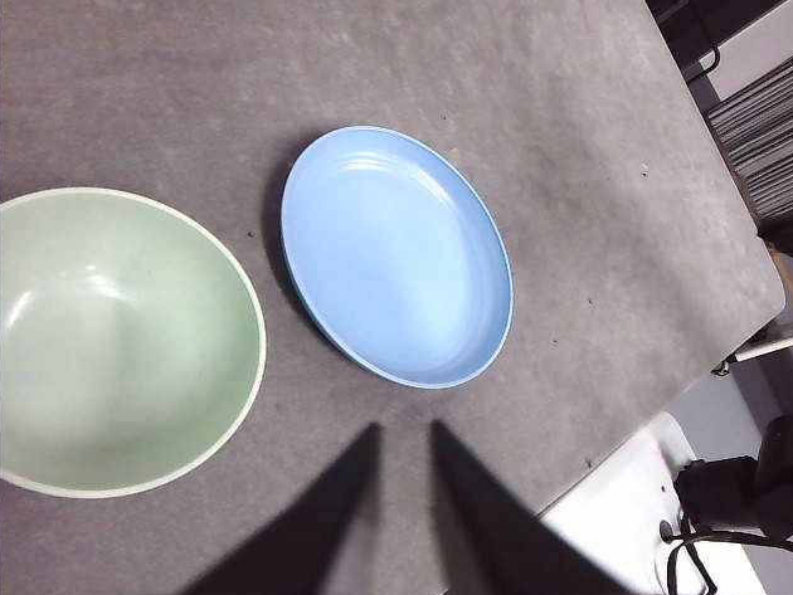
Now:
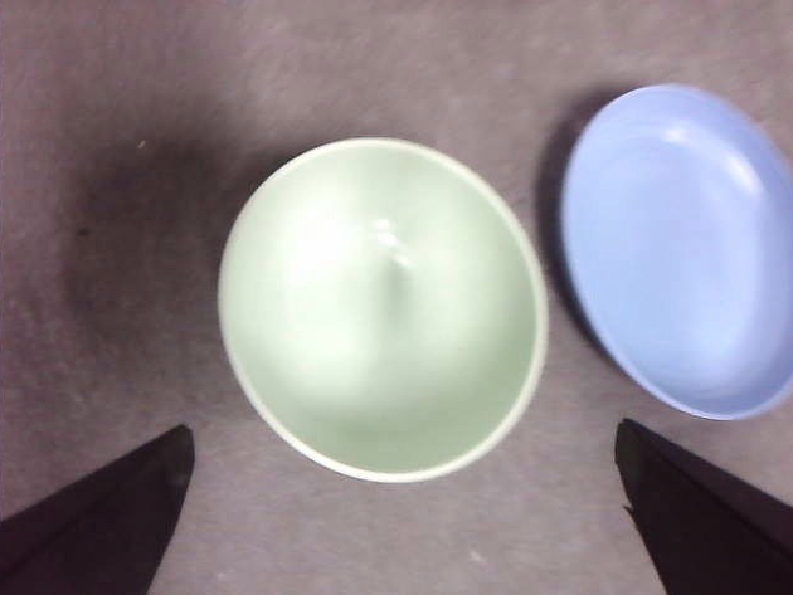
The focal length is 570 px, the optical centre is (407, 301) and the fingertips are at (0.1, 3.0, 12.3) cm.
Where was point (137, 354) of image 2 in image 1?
out of view
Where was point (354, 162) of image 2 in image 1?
[52, 211]
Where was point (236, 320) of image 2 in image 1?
out of view
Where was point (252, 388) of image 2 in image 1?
out of view
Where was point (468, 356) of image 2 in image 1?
[207, 376]
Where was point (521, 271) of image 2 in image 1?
[241, 290]
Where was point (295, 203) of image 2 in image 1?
out of view
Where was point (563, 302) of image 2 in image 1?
[302, 317]
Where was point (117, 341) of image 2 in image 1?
out of view
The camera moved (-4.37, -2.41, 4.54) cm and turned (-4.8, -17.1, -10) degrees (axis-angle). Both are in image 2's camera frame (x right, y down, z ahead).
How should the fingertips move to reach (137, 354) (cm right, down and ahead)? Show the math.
Same point in image 1: out of view, so can't triangulate
Estimated depth ~ 23.9 cm
Right of the camera = (x - centre x) * depth / focal length = (137 - 407) * 23.9 / 570 = -11.3 cm
Down from the camera = (y - centre y) * depth / focal length = (354 - 301) * 23.9 / 570 = 2.2 cm
Offset = (right, down, depth) - fingertips = (-11.3, 2.2, 23.9) - (0.1, 3.0, 12.3) = (-11.4, -0.8, 11.6) cm
Between the fingers? no
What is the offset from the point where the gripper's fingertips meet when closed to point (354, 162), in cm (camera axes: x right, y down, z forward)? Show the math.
Same point in image 1: (52, 211)
Lens distortion: small
Without the rotation = (52, 211) rotated by (4.8, 17.1, 10) degrees = (273, 134)
Shift in x = 273 - 354 = -81 px
Pixels from centre = 273 - 407 = -134 px
Depth = (focal length * move right - pixels from centre * move ahead) / shift = (570 * (-4.37) - (-134) * 4.54) / (-81) = (-2490.9 - (-608.36)) / (-81) = -1882.54 / (-81) = 23.2 cm
Right of the camera = (x - centre x) * depth / focal length = (354 - 407) * 23.2 / 570 = -2.2 cm
Down from the camera = (y - centre y) * depth / focal length = (162 - 301) * 23.2 / 570 = -5.7 cm
Offset = (right, down, depth) - fingertips = (-2.2, -5.7, 23.2) - (0.1, 3.0, 12.3) = (-2.3, -8.7, 10.9) cm
Between the fingers? no
